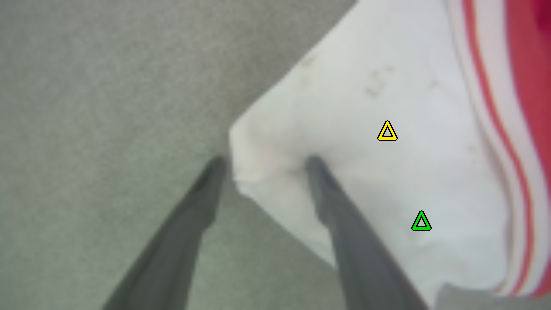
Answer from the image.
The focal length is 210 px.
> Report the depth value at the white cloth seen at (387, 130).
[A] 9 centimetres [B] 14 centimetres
A
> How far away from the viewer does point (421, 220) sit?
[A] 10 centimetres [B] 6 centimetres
A
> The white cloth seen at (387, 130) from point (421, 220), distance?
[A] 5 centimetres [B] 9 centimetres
A
